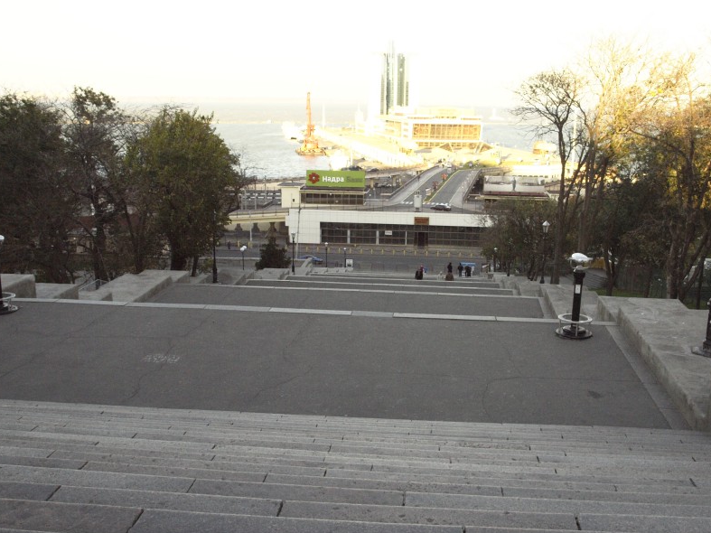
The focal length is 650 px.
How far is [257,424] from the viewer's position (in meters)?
6.09

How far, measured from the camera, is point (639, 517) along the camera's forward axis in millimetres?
3016

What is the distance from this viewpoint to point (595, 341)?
9238mm

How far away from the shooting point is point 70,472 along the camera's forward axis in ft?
12.1

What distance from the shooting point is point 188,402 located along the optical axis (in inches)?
285

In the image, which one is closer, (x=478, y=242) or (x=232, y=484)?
(x=232, y=484)

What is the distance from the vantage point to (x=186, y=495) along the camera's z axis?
3.21m

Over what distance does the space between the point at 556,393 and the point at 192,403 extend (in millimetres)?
4053

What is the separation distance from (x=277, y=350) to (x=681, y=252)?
13364 millimetres

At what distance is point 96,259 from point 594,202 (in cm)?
1994

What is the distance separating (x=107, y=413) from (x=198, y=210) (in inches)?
690

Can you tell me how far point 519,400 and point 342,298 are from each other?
637 cm

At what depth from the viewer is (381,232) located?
2698 inches

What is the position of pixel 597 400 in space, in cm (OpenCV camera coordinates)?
(268, 149, 710)

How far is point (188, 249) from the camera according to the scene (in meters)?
23.9

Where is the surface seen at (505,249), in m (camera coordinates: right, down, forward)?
(9.03, -1.00, 38.87)

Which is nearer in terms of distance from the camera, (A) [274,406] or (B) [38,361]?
(A) [274,406]

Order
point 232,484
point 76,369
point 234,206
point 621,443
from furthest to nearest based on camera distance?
point 234,206
point 76,369
point 621,443
point 232,484

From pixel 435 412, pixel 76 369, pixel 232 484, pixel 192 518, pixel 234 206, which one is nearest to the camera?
pixel 192 518

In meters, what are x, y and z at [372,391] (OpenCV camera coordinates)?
(0.20, 1.43, 7.45)

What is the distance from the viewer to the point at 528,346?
903 centimetres

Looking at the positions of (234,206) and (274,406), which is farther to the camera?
(234,206)

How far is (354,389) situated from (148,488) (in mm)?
4183
